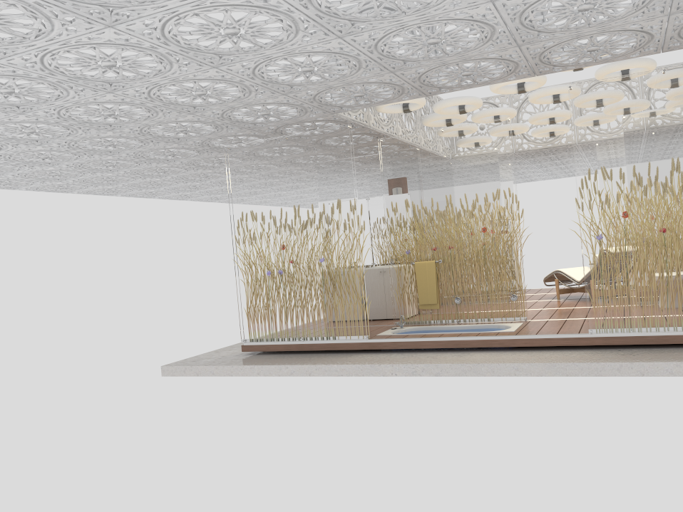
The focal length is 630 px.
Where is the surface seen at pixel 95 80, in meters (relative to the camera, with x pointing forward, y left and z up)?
(5.66, 2.19, 1.56)

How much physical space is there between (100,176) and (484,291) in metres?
7.06

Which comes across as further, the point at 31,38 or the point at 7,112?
the point at 7,112

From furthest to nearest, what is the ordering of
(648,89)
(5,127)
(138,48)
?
(5,127) > (648,89) > (138,48)

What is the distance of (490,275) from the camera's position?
8.22 meters

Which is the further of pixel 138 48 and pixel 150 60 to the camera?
pixel 150 60

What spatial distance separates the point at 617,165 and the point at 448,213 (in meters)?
2.46

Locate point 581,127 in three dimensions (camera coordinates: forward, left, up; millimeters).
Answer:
(6523, -2483, 1328)

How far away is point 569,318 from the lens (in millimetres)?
7922

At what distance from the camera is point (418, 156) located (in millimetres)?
8542

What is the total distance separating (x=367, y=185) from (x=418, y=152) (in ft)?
5.89

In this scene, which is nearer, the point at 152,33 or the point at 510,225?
the point at 152,33

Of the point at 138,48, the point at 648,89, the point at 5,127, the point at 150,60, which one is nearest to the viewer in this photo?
the point at 138,48

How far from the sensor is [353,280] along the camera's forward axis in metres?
7.65

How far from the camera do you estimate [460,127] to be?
8.29m

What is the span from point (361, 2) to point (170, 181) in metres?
9.07

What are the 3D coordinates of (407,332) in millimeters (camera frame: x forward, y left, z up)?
(8246, -861, -1006)

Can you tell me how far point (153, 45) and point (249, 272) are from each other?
12.6 feet

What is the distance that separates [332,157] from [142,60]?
291cm

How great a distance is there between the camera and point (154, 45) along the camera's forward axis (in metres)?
4.88

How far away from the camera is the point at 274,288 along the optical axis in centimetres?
812

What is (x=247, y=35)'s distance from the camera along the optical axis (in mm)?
4852

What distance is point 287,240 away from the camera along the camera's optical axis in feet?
26.2
